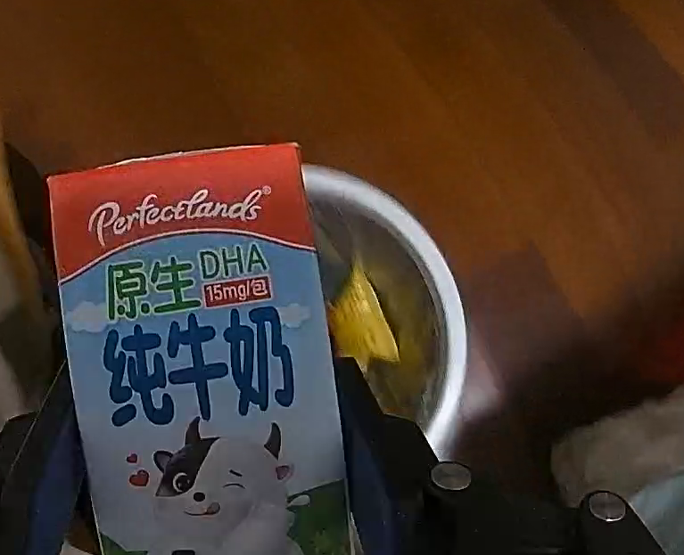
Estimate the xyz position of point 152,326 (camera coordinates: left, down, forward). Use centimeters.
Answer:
(3.4, 0.9, 9.6)

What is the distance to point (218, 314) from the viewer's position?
0.099 meters

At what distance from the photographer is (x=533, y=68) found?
2.230 feet

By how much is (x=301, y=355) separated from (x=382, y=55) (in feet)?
2.222

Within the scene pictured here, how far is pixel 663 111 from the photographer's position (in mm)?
655

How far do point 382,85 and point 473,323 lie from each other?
32.5 centimetres

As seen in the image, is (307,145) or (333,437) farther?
(307,145)

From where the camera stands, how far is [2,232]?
420 millimetres

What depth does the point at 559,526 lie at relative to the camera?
81 millimetres

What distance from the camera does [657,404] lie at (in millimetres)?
346

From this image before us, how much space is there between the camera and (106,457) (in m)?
0.092

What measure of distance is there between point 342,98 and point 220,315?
2.095 feet

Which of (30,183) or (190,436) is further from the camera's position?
(30,183)

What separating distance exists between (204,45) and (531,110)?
1.540 feet

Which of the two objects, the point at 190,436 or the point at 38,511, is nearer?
the point at 38,511

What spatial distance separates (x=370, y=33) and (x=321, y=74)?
3.77 inches

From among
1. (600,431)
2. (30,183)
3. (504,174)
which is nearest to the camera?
(600,431)

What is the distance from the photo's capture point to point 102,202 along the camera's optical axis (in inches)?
3.70

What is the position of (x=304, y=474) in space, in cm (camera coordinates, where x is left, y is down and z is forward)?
(0.6, 3.8, 10.2)

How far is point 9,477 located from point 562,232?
0.656m

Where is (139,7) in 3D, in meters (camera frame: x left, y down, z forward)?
(0.308, -0.433, 0.754)

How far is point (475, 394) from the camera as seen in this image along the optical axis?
1.986 ft

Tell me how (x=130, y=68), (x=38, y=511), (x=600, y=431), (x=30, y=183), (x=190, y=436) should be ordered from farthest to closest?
(x=130, y=68), (x=30, y=183), (x=600, y=431), (x=190, y=436), (x=38, y=511)
